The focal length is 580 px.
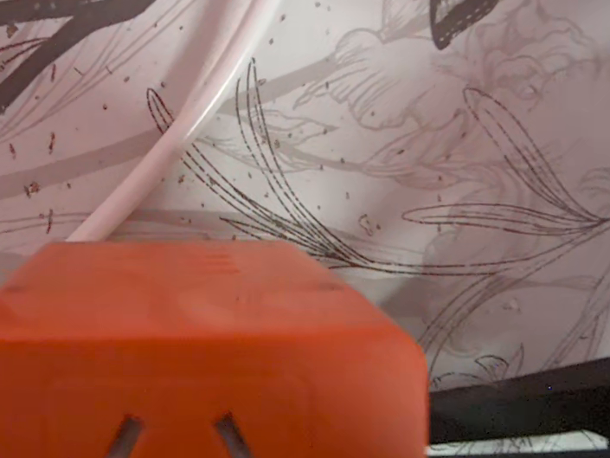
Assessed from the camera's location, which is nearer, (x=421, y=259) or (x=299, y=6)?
(x=299, y=6)

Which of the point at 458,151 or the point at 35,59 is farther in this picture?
the point at 458,151

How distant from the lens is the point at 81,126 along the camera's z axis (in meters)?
0.146

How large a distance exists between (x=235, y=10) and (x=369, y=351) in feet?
0.379

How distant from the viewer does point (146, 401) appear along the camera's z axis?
0.215 ft

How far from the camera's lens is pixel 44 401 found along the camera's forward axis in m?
0.063

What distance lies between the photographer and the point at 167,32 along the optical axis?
0.500 ft

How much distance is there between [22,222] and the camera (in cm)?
14.3

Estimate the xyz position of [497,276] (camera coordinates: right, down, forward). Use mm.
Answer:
(56, 12, 200)

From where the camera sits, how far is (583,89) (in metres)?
0.206

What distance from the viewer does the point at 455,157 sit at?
19.1cm

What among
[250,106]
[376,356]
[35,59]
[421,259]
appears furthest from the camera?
[421,259]

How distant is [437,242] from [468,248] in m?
0.011

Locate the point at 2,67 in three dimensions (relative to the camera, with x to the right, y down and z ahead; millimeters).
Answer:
(-79, -39, 137)

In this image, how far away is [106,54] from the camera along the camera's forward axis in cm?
14.7

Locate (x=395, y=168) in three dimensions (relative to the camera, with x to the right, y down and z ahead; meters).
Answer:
(0.025, -0.018, 0.183)

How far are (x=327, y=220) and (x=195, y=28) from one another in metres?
0.065

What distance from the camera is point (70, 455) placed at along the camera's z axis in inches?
2.53

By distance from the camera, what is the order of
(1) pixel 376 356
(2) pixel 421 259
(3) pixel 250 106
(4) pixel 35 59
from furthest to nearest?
(2) pixel 421 259 → (3) pixel 250 106 → (4) pixel 35 59 → (1) pixel 376 356

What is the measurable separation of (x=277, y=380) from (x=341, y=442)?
0.033 feet

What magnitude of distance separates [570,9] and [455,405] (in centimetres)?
12.2

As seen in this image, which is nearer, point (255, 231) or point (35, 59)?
point (35, 59)
